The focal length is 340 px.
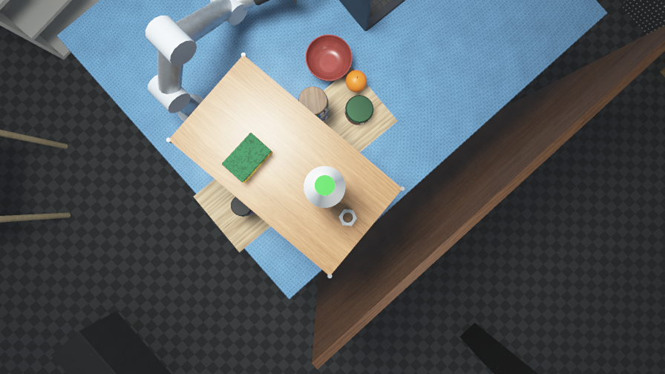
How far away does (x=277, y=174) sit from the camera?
704mm

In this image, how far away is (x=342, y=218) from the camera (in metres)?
0.69

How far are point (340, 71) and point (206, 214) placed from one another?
121.8 cm

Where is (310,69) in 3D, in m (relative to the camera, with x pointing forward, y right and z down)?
(1.025, -0.066, -0.353)

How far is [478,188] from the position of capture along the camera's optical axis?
1012mm

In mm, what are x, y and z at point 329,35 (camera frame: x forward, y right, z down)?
(1015, -10, -449)

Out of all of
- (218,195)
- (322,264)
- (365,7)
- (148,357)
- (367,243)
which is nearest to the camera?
(322,264)

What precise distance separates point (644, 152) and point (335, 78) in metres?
2.02

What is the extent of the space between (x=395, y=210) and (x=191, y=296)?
1.20m

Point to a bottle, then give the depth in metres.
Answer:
(324, 187), 0.498 metres

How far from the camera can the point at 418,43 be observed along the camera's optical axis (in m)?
1.07

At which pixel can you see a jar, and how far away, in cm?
[315,102], 91.0 cm

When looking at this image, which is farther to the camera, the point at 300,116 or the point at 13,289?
the point at 13,289

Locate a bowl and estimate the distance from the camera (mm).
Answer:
(328, 57), 1053 mm

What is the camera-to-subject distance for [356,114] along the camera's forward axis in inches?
40.03

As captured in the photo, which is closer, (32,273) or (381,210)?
(381,210)

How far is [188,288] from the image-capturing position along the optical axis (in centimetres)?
187.0

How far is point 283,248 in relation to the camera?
3.385 feet

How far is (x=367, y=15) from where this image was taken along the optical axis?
0.95 meters

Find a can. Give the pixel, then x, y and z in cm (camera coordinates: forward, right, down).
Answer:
(358, 110), at (101.7, 7.9, -22.9)

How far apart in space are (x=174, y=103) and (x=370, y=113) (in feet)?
1.75
